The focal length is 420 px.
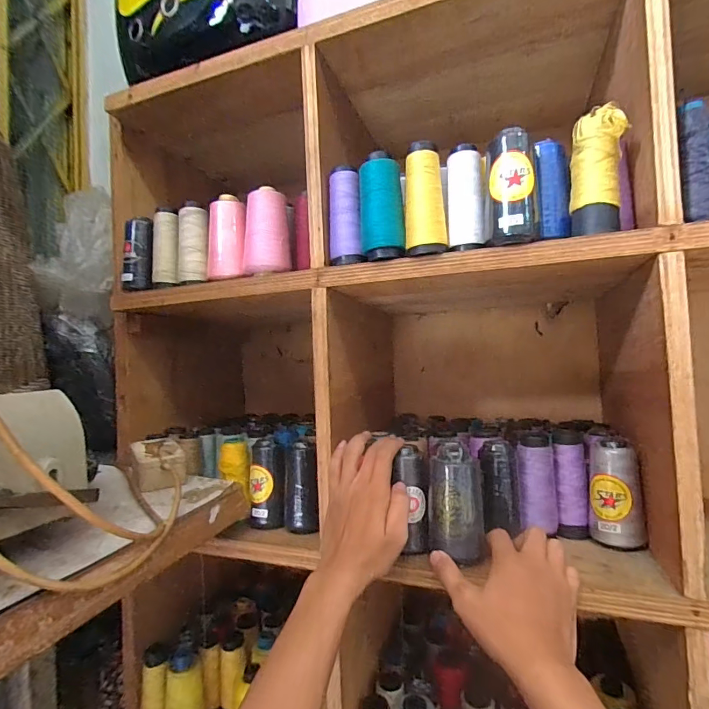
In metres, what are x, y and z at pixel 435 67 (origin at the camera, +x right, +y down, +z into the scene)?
(0.107, -0.377, 0.553)

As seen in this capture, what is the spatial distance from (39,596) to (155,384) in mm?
404

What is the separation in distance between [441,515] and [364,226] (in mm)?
321

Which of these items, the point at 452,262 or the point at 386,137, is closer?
the point at 452,262

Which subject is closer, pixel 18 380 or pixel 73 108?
pixel 18 380

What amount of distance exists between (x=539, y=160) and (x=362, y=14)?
10.05 inches

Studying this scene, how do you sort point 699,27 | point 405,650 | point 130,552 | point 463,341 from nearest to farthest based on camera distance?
1. point 130,552
2. point 699,27
3. point 405,650
4. point 463,341

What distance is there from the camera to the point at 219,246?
55.0 centimetres

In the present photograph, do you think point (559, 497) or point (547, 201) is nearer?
point (547, 201)

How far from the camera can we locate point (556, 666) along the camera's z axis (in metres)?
0.31

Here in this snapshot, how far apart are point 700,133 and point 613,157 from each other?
69mm

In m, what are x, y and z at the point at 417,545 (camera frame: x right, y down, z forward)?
(0.070, 0.212, 0.466)

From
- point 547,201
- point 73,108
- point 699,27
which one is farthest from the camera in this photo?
point 73,108

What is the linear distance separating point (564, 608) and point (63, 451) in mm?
465

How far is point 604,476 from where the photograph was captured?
1.524ft

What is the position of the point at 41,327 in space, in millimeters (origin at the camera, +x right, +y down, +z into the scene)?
(-507, -44, 680)

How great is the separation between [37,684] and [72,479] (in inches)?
14.63

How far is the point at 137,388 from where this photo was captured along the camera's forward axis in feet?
2.10

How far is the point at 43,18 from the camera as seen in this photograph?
0.89m

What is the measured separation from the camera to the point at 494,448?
1.565ft

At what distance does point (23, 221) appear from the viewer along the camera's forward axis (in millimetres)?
663

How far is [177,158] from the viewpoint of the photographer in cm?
70.7

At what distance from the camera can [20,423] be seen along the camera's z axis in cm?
33.9
